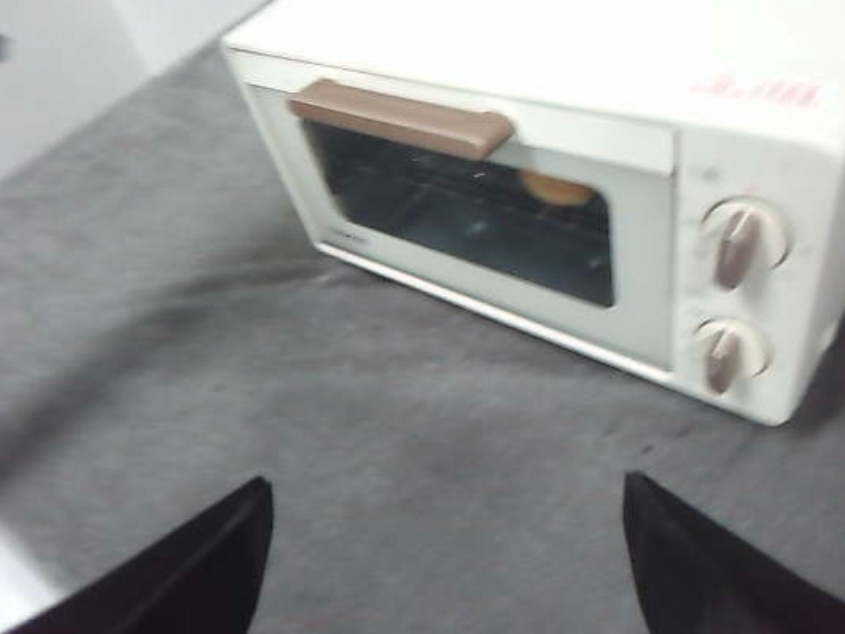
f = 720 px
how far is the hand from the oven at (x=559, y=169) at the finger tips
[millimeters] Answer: Something like 256 millimeters.
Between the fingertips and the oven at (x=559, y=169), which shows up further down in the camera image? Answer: The fingertips are further down in the camera image.
